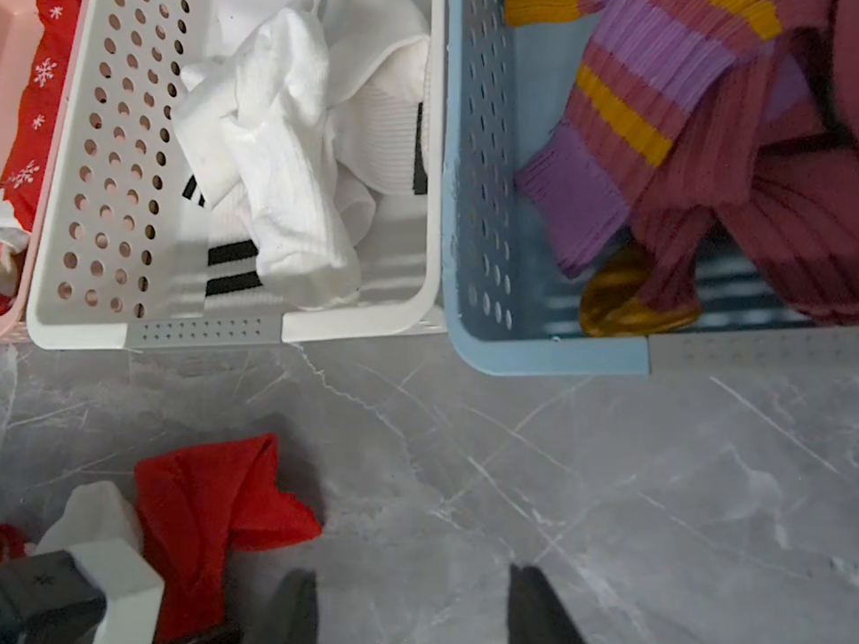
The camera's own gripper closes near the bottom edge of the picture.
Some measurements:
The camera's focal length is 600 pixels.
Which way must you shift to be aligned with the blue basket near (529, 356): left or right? Right
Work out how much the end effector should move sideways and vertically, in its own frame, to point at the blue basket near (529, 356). 1.7in to the right, 1.1in down
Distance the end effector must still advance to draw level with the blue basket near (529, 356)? 4.0in
